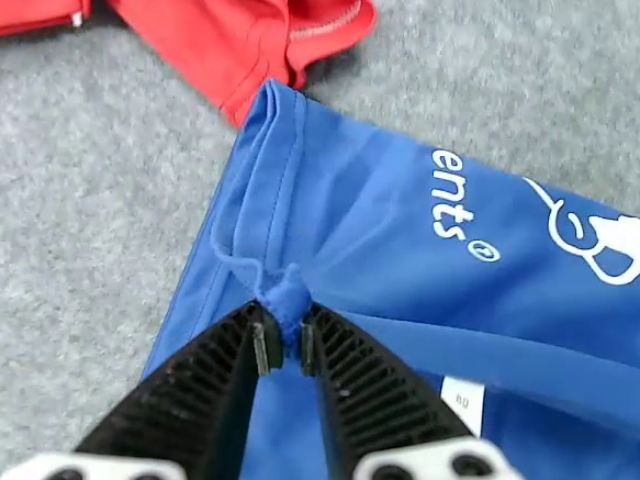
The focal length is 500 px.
1. In this picture, how far from the camera is point 279,81 in inches? Return JSON.
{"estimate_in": 8.1}
2. How distant is point 325,146 from point 419,86 in inches? Return JSON.
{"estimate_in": 2.2}
3. Range to point 419,86 in inches? Return JSON.
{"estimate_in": 8.9}
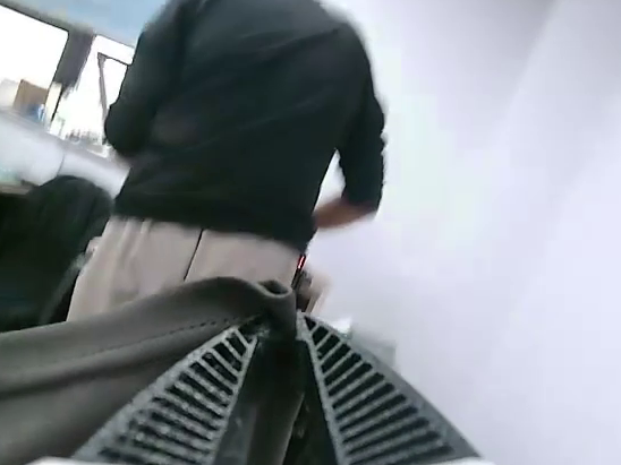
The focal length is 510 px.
4. In this picture, how far from the camera is point 322,163 in inches? Return JSON.
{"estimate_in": 31.6}
5. How distant is point 322,163 from point 420,350 in inches? Return JSON.
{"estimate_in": 39.9}
6. Range to point 201,387 in inches? Return JSON.
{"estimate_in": 3.9}
